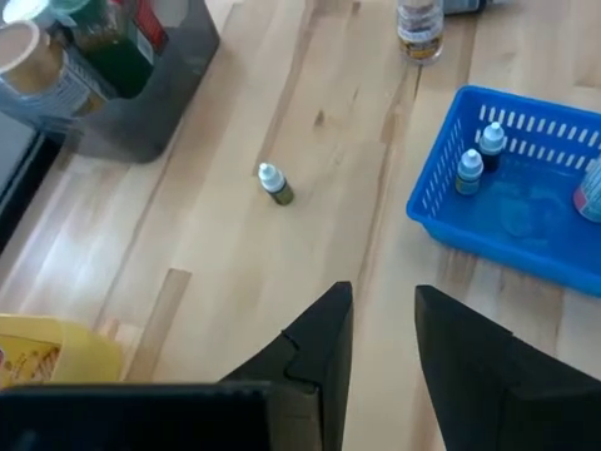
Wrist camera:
Operator: Measuring sideways from the blue basket seen at x=516, y=224, which edge of the frame, left or right, could a ruler reach in the shortest distance?
Robot: right
Operator: Which side should I shove the small white-capped bottle seen at x=491, y=139 from, left or right, so it slides out of the frame across the more distant side edge?
Robot: right
Operator: If the picture were gradually cropped from its right side, which of the small white-capped bottle seen at x=491, y=139 or the tiny bottle seen at x=274, y=183 would survive longer?
Robot: the tiny bottle
Operator: Was the camera aimed too far left to have the blue basket seen at x=516, y=224 centred?
Robot: yes
